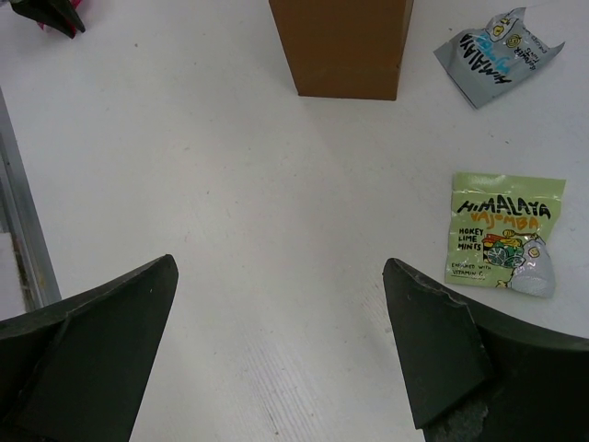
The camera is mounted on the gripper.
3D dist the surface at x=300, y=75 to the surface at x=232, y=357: 29.5 cm
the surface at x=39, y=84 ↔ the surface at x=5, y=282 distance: 29.1 cm
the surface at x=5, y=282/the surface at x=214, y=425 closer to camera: The surface at x=214, y=425
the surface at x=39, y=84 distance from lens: 51.6 cm
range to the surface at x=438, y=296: 10.1 cm
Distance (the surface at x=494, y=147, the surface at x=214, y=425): 37.3 cm
